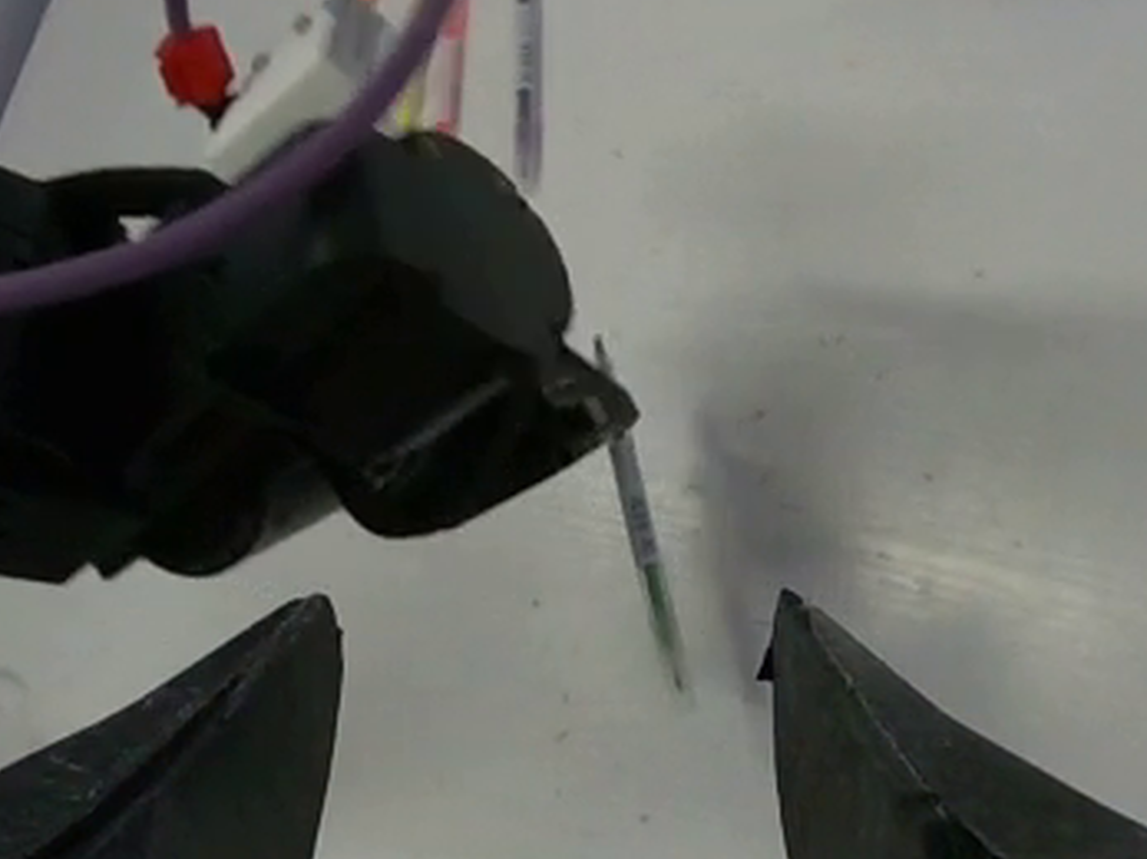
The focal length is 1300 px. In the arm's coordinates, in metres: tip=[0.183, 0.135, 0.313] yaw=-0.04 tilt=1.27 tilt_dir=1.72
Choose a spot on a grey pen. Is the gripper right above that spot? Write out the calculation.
Grey pen: at (629, 484)
Going straight down, the gripper lands at: (1102, 818)
Gap right in the image: about -0.163 m
Gap up in the image: about 0.135 m
Image right, in the arm's axes = (cos(yaw), sin(yaw)) = (cos(-0.04), sin(-0.04)) = (0.999, -0.040)
Image up, in the arm's axes = (-sin(yaw), cos(yaw)) = (0.040, 0.999)
Move = gap right * image right + gap up * image up = -0.163 * (0.999, -0.040) + 0.135 * (0.040, 0.999) = (-0.157, 0.141) m
Goal = tip + move = (0.183, 0.135) + (-0.157, 0.141) = (0.026, 0.276) m
Distance to move = sqrt((-0.157)^2 + 0.141^2) = 0.211 m
Lined up (within 0.02 m)? 0.211 >= 0.02, so no
